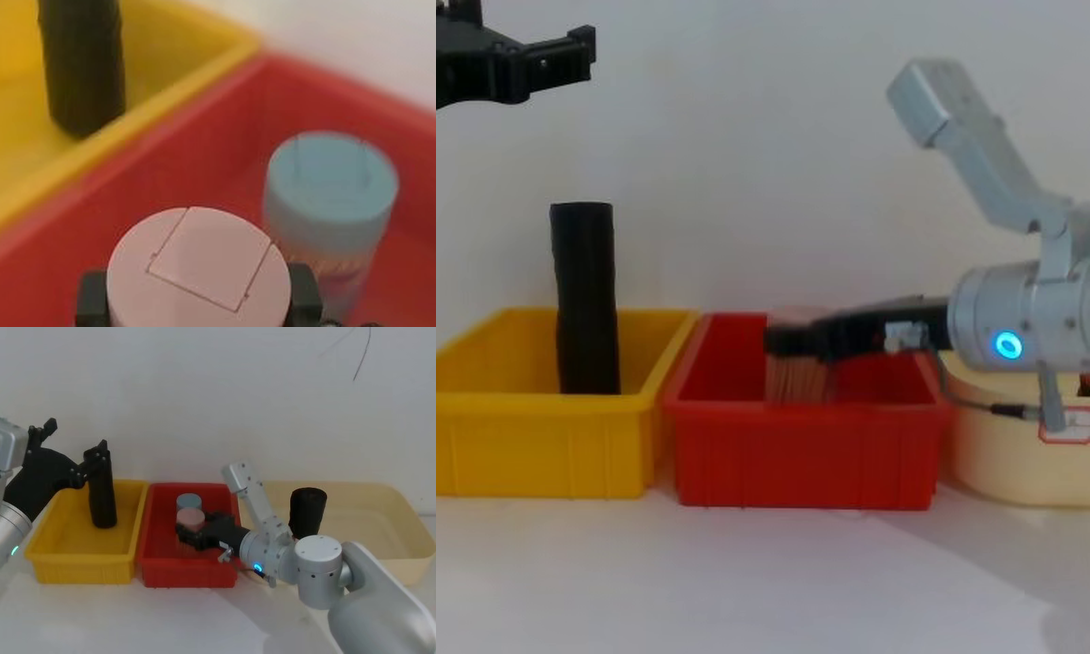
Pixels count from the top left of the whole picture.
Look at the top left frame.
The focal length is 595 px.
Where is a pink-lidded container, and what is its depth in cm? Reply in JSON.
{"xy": [192, 303], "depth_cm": 14.7}
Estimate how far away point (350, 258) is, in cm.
22.4
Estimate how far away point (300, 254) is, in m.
0.226
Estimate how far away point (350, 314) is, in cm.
26.5
